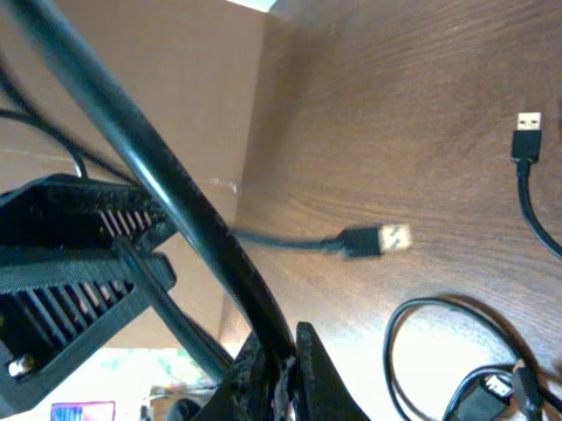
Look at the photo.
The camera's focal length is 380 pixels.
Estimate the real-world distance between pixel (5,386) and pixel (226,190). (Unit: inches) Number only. 30.2
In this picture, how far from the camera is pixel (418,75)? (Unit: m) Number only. 0.354
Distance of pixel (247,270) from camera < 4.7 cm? no
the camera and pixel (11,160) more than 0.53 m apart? yes
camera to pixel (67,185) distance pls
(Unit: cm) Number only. 19.3
